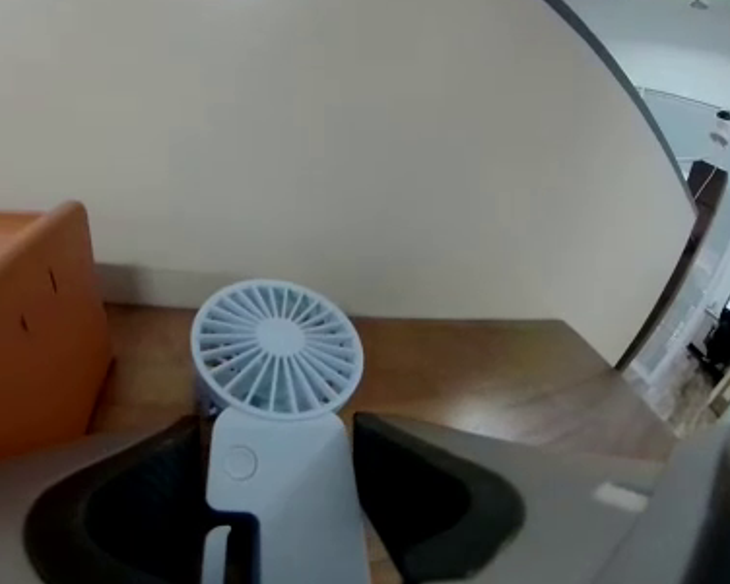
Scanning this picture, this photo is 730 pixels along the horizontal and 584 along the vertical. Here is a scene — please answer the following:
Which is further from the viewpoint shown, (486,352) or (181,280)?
(486,352)

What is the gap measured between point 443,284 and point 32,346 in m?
0.240

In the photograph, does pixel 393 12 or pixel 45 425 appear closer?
pixel 45 425

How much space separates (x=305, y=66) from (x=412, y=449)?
0.526 ft

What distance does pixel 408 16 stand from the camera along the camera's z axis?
0.122 meters

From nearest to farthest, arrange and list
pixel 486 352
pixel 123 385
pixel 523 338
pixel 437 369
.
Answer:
pixel 123 385 < pixel 437 369 < pixel 486 352 < pixel 523 338

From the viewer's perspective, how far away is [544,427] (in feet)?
0.578

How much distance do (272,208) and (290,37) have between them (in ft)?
0.287

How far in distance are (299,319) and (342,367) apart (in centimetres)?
2.4

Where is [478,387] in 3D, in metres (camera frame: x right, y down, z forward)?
(0.074, 0.061, 0.189)

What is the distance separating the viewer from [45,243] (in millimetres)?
54

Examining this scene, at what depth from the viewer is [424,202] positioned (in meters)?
0.186

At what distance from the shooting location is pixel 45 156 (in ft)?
0.263

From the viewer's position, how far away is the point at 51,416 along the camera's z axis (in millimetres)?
59

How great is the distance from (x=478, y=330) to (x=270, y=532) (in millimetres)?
223

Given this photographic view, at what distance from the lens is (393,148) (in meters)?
0.158

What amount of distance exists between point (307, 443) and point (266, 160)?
12.9 cm

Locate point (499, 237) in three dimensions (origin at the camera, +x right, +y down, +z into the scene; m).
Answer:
(0.108, -0.041, 0.231)

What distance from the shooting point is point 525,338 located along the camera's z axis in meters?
0.269

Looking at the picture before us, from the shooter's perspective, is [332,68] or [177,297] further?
[177,297]

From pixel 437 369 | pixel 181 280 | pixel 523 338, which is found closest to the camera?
pixel 181 280

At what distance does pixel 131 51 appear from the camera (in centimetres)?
7.9

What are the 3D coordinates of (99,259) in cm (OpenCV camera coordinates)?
(-14.3, -1.7, 11.8)
